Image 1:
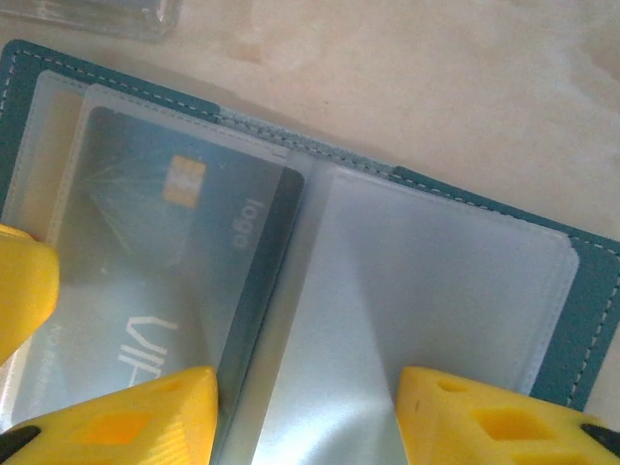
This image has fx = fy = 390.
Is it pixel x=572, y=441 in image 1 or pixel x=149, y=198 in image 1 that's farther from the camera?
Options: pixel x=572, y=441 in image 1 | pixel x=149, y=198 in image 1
pixel x=149, y=198 in image 1
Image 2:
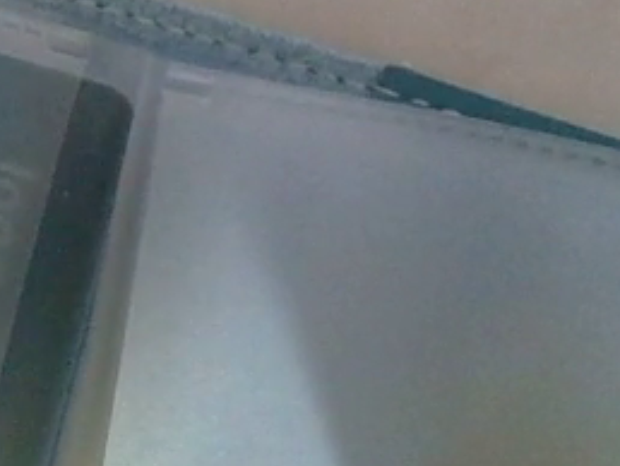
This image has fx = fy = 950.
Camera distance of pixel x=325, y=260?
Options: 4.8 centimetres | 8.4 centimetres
8.4 centimetres
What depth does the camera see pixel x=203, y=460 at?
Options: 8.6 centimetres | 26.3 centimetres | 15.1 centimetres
8.6 centimetres
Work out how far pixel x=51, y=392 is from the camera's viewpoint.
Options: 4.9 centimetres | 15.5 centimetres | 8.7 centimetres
8.7 centimetres
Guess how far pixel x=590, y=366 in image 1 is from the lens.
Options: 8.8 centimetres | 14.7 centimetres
8.8 centimetres
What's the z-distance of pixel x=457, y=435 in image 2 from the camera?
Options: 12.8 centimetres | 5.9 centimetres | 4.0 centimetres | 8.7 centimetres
8.7 centimetres
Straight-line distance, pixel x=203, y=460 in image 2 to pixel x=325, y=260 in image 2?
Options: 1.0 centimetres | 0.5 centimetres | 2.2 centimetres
2.2 centimetres
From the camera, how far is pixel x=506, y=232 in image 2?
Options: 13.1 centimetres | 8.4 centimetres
8.4 centimetres
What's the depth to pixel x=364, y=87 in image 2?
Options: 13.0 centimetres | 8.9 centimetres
8.9 centimetres
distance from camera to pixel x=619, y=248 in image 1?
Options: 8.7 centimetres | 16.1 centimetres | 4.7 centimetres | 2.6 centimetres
8.7 centimetres
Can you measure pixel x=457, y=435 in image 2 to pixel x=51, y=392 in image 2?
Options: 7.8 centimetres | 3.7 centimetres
3.7 centimetres
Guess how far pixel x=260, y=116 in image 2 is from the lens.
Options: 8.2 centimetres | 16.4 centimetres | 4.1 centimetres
8.2 centimetres
